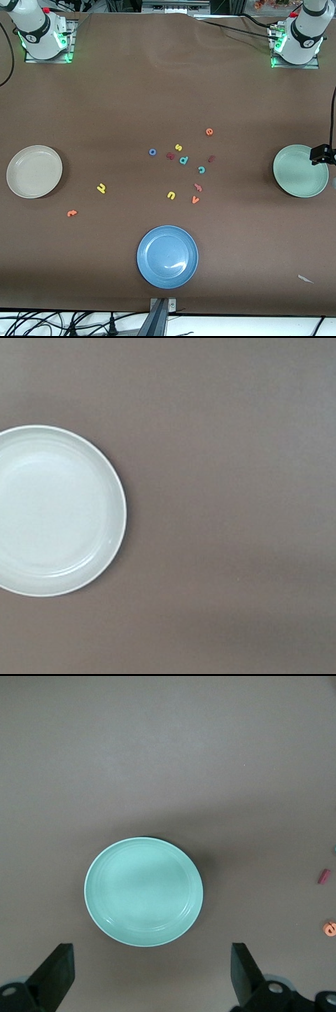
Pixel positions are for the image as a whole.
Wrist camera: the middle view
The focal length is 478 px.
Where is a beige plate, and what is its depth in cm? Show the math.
Location: (39, 509)
Endpoints: (38, 426), (38, 595)
Size in pixels = 595 − 426 = 169 px
True size ≈ 19.9 cm
Distance = focal length × true size ÷ size in pixels = 478 × 19.9 ÷ 169 = 56.3 cm
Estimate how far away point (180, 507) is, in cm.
56.8
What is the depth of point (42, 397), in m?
0.538
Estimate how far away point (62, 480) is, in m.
0.552
